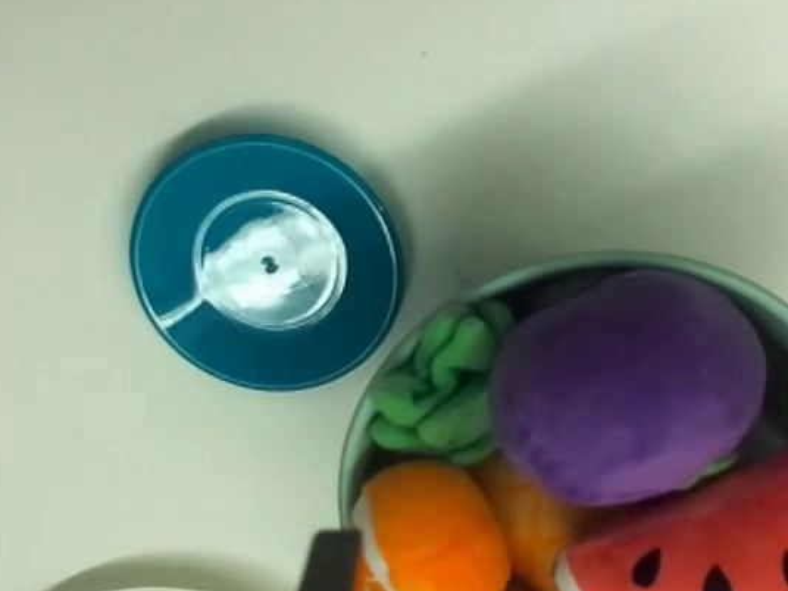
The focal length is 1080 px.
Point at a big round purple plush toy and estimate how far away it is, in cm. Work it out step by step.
Position in the image: (629, 366)
Endpoints: (503, 449), (754, 333)
Size in the image = √((754 - 503)² + (449 - 333)²) = 277 px
Actual size ≈ 7.5 cm
Distance = focal length × actual size / size in the image = 1080 × 7.5 / 277 = 29.2 cm
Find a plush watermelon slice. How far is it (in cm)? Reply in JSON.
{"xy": [779, 554], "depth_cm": 28.8}
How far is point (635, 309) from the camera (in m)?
0.29
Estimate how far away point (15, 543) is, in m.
0.46
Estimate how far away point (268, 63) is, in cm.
36.8
